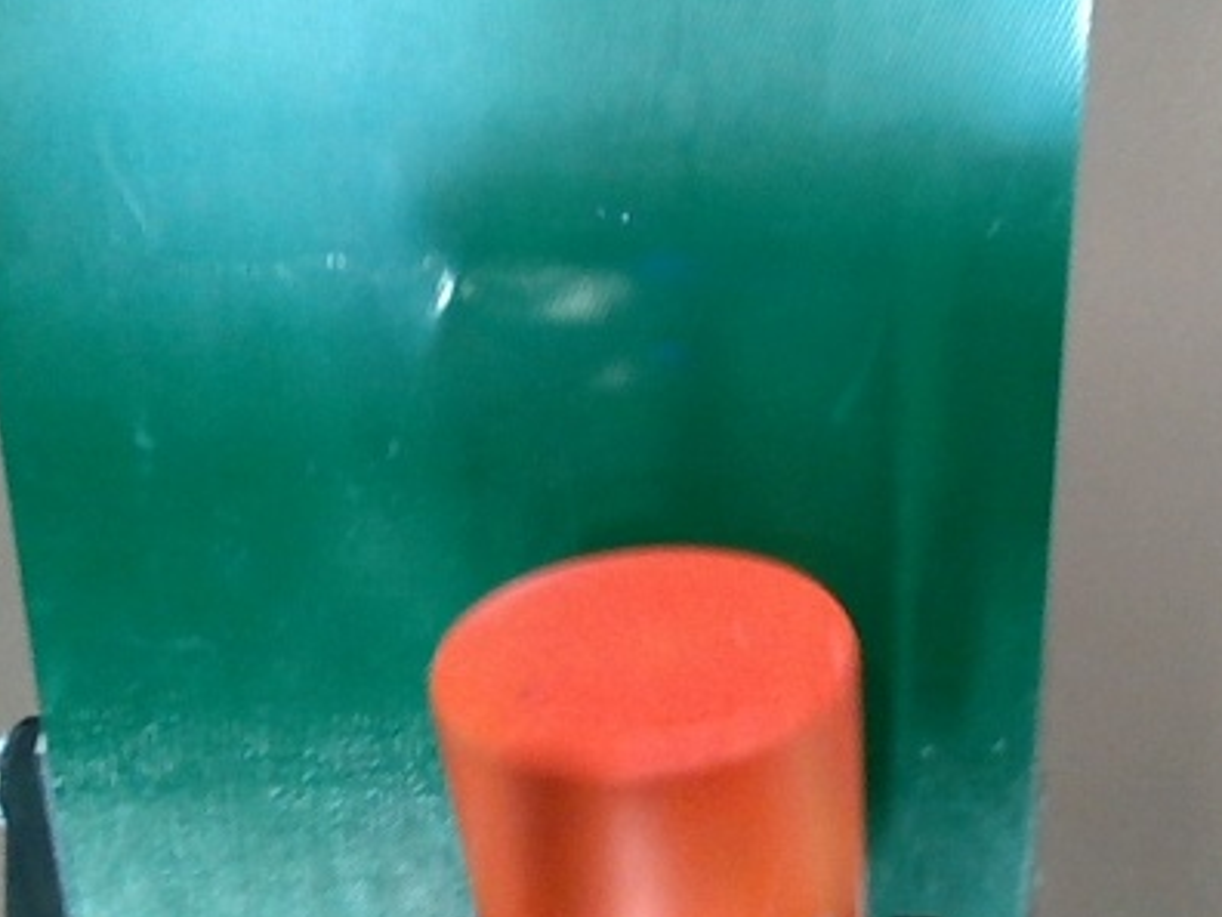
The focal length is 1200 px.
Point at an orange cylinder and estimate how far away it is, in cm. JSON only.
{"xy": [661, 887], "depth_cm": 11.9}
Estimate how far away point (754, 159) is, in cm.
15.6
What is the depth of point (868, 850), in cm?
18.5
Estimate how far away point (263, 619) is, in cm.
17.2
